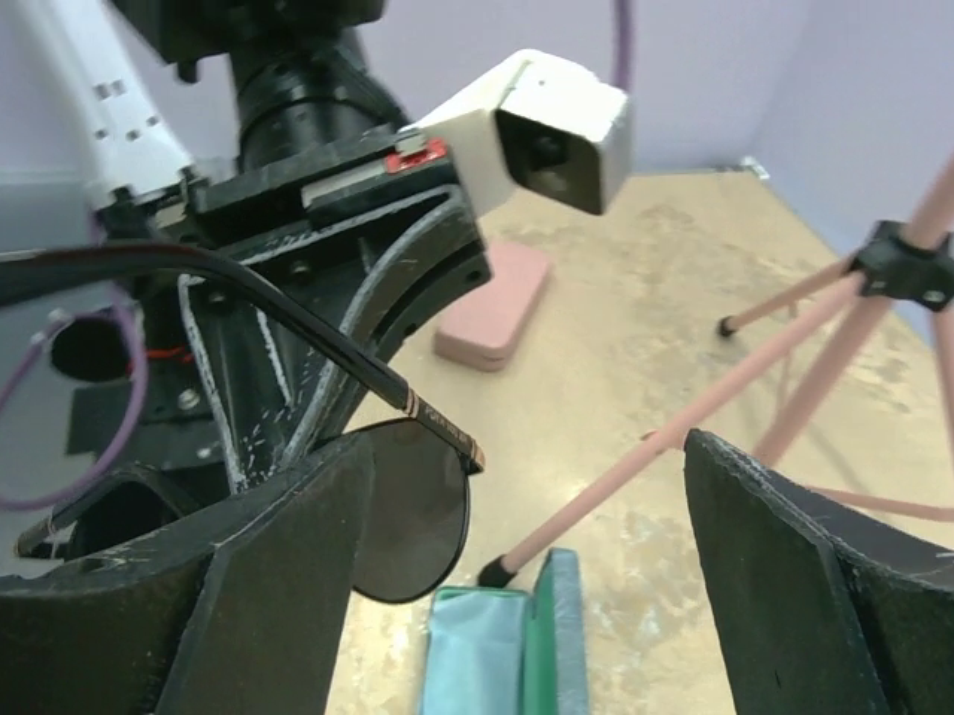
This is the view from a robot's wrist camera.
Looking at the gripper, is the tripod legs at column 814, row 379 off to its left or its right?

Right

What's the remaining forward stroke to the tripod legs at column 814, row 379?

20.1 cm

